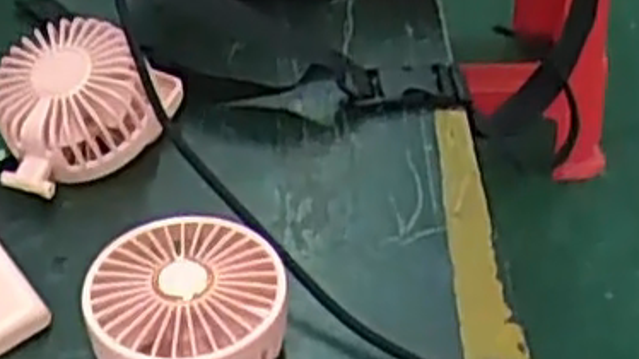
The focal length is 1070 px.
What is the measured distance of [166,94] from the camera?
61.2 centimetres

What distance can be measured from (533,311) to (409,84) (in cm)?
98.7

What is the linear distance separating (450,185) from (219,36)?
156 millimetres

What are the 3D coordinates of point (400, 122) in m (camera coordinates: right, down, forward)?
(0.046, -0.033, 0.620)

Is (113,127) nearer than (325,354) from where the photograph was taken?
No

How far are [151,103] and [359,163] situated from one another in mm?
118

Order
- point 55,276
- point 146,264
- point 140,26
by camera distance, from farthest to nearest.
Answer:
point 140,26, point 55,276, point 146,264

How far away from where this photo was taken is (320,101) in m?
0.639

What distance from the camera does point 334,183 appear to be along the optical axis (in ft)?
1.891

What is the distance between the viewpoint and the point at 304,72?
62.5 centimetres

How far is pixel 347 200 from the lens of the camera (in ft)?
1.850

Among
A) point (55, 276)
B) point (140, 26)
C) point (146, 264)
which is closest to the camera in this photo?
point (146, 264)

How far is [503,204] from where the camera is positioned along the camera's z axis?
170.1 cm

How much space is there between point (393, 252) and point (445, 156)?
81 millimetres

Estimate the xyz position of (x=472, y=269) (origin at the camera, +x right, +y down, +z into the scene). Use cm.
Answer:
(7.4, 4.4, 52.4)

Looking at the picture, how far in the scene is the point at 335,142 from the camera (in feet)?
2.007

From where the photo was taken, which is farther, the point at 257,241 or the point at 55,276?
the point at 55,276

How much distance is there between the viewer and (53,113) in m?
0.549

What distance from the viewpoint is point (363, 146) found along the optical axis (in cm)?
60.0

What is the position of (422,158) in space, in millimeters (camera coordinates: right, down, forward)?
(56, -12, 594)

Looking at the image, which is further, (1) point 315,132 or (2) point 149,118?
(1) point 315,132

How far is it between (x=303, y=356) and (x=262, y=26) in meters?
0.230

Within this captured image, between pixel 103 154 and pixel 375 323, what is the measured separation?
0.180 m
